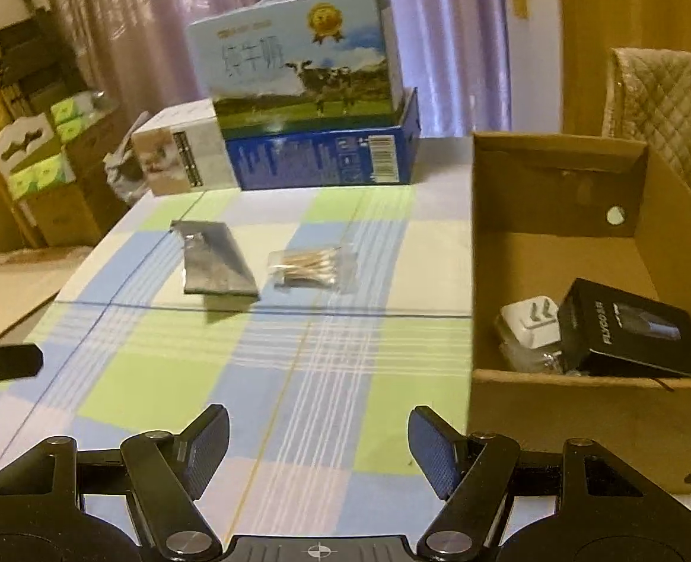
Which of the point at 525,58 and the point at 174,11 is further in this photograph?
the point at 174,11

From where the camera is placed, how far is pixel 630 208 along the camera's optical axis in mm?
447

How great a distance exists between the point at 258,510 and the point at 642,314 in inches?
13.25

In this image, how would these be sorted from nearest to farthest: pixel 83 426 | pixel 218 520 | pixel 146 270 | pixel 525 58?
pixel 218 520 < pixel 83 426 < pixel 146 270 < pixel 525 58

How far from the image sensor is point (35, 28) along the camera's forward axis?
1.440 metres

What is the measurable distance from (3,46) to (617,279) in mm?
2189

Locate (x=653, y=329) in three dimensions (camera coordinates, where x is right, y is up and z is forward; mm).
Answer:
(244, -33, 289)

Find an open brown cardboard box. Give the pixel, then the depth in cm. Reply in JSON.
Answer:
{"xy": [634, 420], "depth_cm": 19.6}

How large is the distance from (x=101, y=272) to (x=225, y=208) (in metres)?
0.220

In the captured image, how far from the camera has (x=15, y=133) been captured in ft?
4.089

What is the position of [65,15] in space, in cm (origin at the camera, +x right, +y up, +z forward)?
(-126.8, 127.8, 150.3)

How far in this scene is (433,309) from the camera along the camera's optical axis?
44.1 cm

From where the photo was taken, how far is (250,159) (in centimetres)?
68.0

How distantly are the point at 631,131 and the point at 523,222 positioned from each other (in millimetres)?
348

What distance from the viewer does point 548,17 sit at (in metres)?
0.668

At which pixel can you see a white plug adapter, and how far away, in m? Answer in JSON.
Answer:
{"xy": [528, 322], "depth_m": 0.355}

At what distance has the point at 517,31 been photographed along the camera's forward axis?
1.054 meters

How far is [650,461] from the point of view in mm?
215
